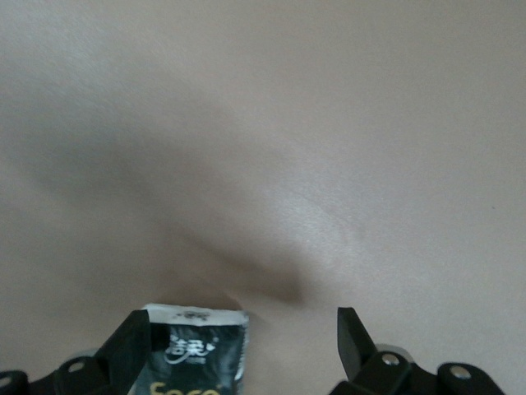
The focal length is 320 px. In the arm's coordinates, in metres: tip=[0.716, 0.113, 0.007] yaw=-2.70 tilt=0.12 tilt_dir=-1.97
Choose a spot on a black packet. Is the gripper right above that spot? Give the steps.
Black packet: pixel (196, 358)
Spot straight below the gripper: (244, 314)
Gap right in the image ≈ -0.023 m
Gap up in the image ≈ -0.011 m
Image right, in the arm's axes = (cos(yaw), sin(yaw)) = (cos(-2.70), sin(-2.70)) = (-0.904, -0.427)
Image up, in the arm's axes = (-sin(yaw), cos(yaw)) = (0.427, -0.904)
Move = gap right × image right + gap up × image up = -0.023 × (-0.904, -0.427) + (-0.011) × (0.427, -0.904) = (0.016, 0.020) m
New position = tip + move = (0.716, 0.113) + (0.016, 0.020) = (0.732, 0.133) m
Distance to move = √(0.016² + 0.020²) = 0.026 m
Lined up (within 0.02 m)? 0.026 ≥ 0.02, so no
